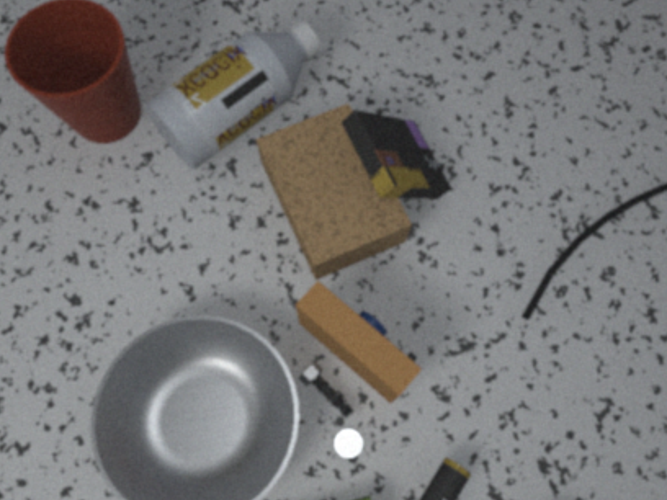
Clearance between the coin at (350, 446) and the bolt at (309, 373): 0.8 centimeters
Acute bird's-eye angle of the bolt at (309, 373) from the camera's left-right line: 46°
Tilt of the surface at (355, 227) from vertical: 90°
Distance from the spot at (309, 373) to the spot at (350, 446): 6.1 centimeters
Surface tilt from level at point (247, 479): 44°
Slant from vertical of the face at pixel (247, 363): 51°
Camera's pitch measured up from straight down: 20°
